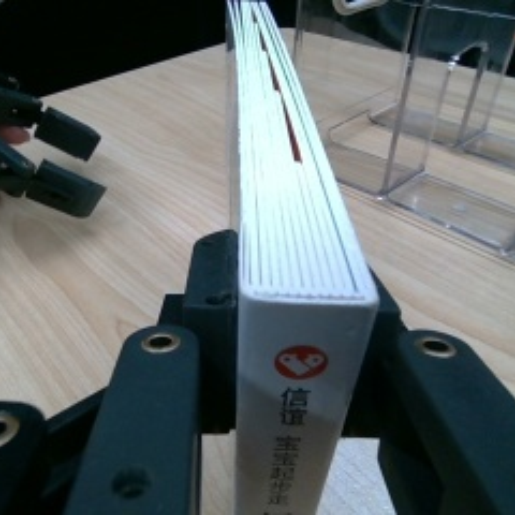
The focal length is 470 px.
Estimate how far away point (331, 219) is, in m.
0.079
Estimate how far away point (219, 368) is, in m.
0.080
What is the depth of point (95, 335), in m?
0.221
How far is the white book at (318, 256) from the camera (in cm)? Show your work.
Real size ≈ 1.9 cm
Edge pixels: (240, 257), (362, 256)
Size in the image = √((362 − 240)² + (257 − 256)²) = 122 px
Distance from the camera = focal length × real size / size in the image = 470 × 1.9 / 122 = 7.3 cm
